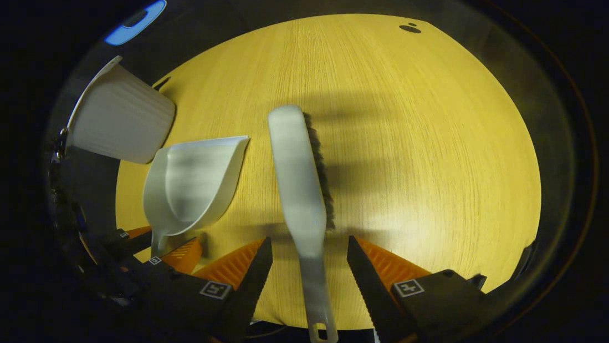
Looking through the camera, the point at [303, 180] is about 6 in away.
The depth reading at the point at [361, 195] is 7 in.
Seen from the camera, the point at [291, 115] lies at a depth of 6 in.
